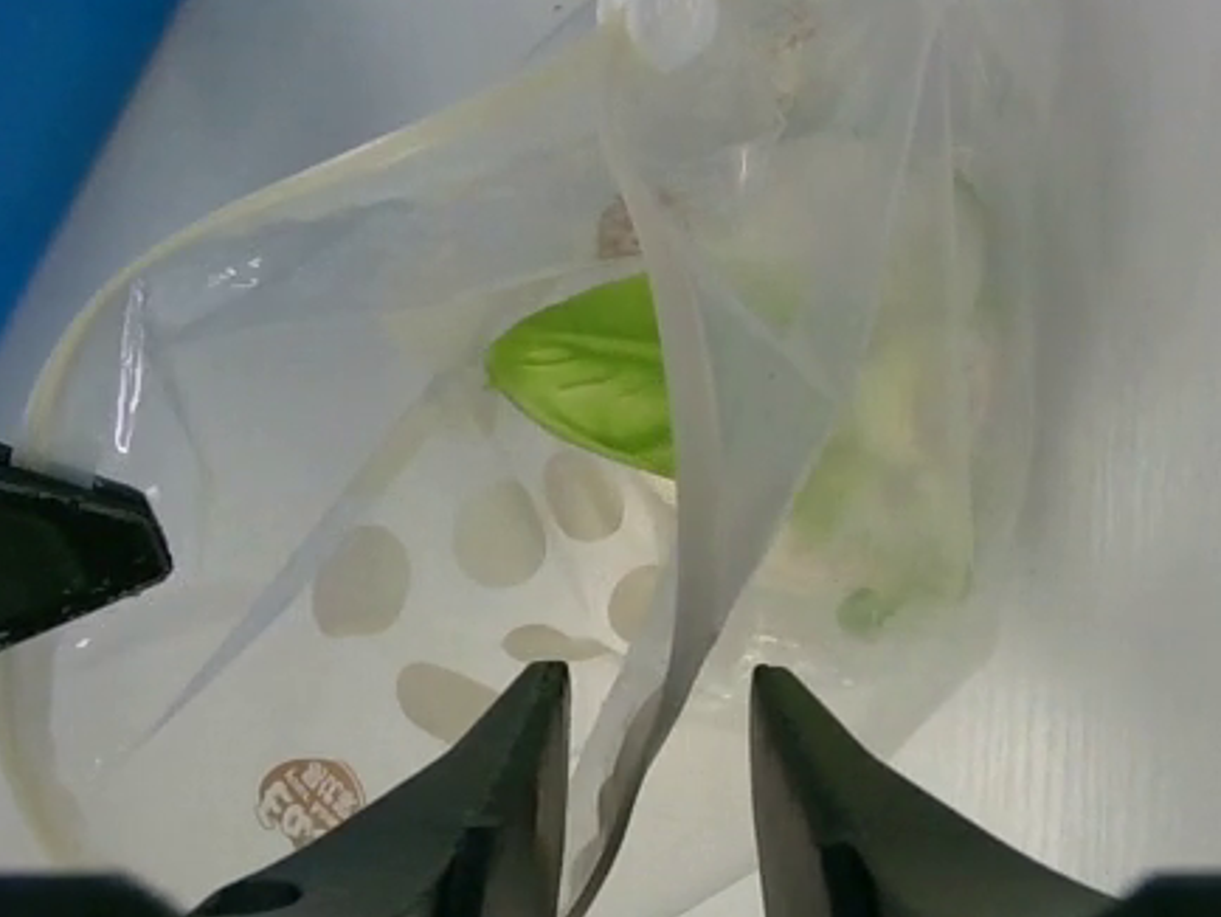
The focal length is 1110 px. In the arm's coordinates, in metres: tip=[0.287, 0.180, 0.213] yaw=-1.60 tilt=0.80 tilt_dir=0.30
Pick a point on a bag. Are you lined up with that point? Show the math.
Bag: pixel (617, 369)
Where the gripper would land if lowered vertically: (866, 540)
Error right in the image: about -0.041 m
Error up in the image: about 0.047 m
Image right, in the arm's axes = (cos(yaw), sin(yaw)) = (cos(-1.60), sin(-1.60)) = (-0.029, -1.000)
Image up, in the arm's axes = (-sin(yaw), cos(yaw)) = (1.000, -0.029)
Move = error right * image right + error up * image up = -0.041 * (-0.029, -1.000) + 0.047 * (1.000, -0.029) = (0.048, 0.040) m
Goal = tip + move = (0.287, 0.180) + (0.048, 0.040) = (0.335, 0.220) m
Length of the move = sqrt(0.048^2 + 0.040^2) = 0.062 m
Lined up (within 0.02 m)? 0.062 >= 0.02, so no
